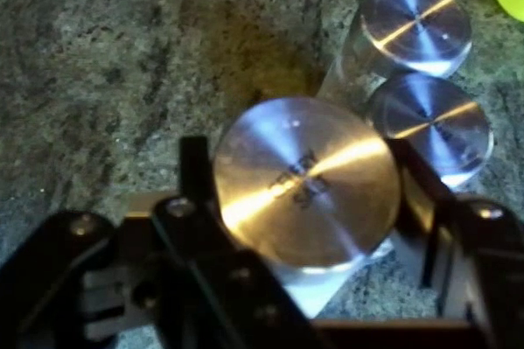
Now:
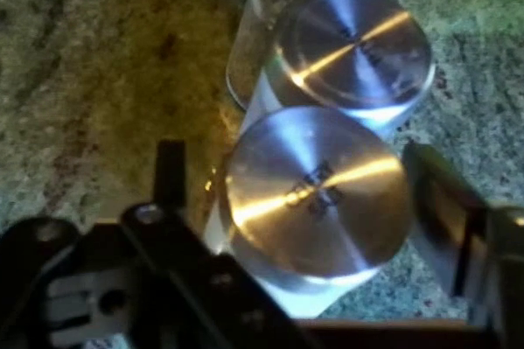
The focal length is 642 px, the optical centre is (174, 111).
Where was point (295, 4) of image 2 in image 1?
[382, 89]
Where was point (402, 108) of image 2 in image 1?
[469, 175]
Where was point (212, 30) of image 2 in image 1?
[291, 85]
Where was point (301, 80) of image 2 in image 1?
hidden
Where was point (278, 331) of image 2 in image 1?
on the gripper
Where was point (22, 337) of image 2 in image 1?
on the gripper
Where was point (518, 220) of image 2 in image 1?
on the gripper
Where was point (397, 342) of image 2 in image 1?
on the gripper
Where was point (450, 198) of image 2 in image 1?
on the gripper
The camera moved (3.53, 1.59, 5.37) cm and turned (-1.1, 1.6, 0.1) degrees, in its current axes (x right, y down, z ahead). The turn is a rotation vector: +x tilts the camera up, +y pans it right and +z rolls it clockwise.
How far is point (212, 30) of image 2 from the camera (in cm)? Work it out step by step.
Same point in image 1: (291, 85)
Lens distortion: small
Corrected for the turn = (291, 85) rotated by (1.1, -1.6, -0.1) degrees = (273, 73)
Shift in x = 273 − 212 = 61 px
Pixels from centre = 273 − 174 = 99 px
Depth = (focal length × move right − pixels from centre × move ahead) / shift = (642 × 3.53 − 99 × 5.37) / 61 = (2266.26 − 531.63) / 61 = 1734.63 / 61 = 28.4 cm
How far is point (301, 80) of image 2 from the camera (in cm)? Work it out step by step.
Same point in image 1: hidden, so can't triangulate
Depth by eye ≈ 16.9 cm
